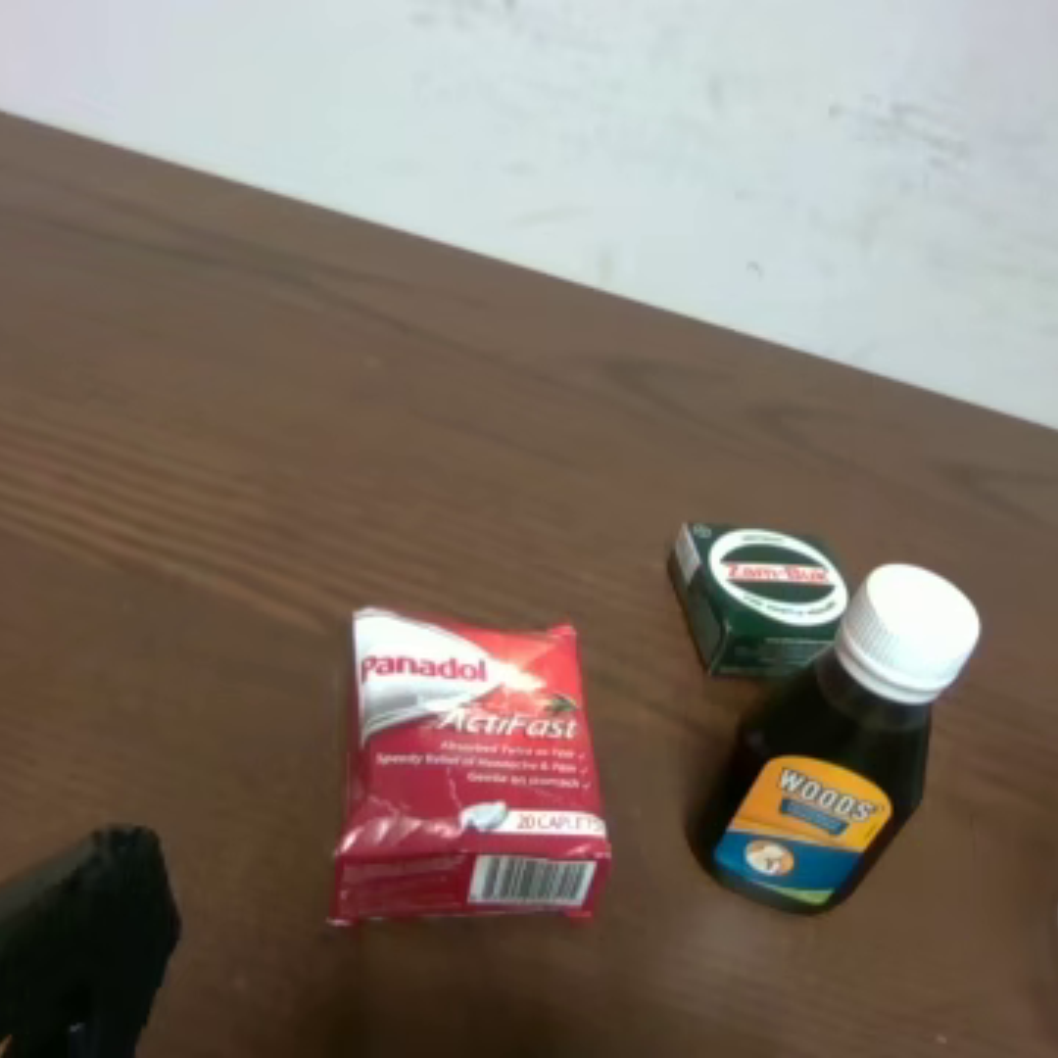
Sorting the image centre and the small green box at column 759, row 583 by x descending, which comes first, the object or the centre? the object
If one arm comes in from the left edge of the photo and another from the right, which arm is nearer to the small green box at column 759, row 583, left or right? right
